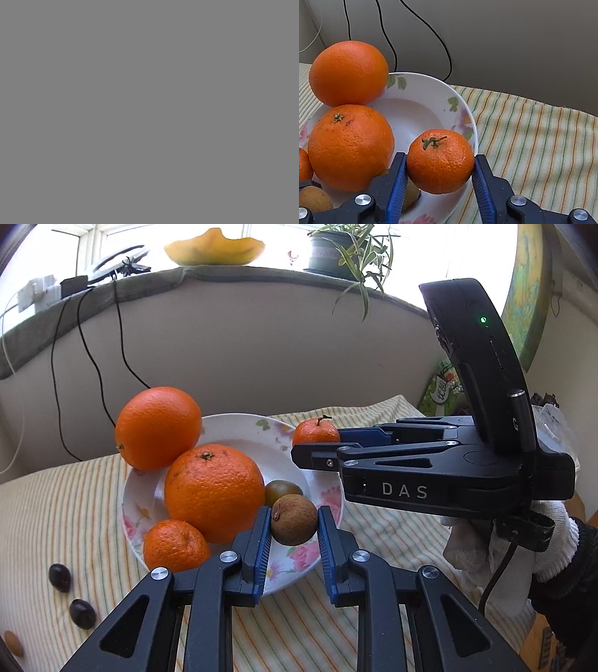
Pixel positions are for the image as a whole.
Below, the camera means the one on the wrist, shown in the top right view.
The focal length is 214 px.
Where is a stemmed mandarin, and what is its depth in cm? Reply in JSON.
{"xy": [439, 160], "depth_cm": 10.0}
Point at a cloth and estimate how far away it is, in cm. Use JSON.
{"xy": [574, 163], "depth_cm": 14.5}
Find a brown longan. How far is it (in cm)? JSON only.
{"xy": [309, 198], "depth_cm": 9.1}
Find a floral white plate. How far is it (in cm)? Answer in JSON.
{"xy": [422, 102], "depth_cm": 20.2}
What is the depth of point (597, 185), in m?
0.128
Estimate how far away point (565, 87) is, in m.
0.333
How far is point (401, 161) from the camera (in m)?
0.106
